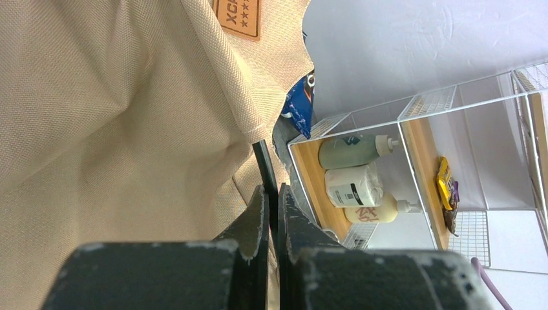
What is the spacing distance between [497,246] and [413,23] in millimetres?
537

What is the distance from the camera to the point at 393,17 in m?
0.61

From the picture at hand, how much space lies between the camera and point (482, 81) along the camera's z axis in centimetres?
55.7

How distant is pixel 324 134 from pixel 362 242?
407mm

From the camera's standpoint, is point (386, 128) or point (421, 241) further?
point (421, 241)

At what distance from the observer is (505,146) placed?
0.58 m

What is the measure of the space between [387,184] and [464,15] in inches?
15.73

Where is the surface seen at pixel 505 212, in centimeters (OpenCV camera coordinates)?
(50.0, 12.5, 60.8)

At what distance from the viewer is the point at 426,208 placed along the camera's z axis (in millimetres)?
521

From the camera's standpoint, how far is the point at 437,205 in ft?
1.82

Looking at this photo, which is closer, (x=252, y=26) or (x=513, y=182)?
(x=252, y=26)

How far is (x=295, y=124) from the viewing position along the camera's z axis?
57.0 cm

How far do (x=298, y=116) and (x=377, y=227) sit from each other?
0.46 m

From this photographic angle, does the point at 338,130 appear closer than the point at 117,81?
No

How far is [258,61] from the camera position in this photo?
0.17 meters

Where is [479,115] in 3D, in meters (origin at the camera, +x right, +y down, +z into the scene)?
(0.423, -0.085, 0.582)

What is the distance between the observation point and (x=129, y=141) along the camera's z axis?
0.540ft
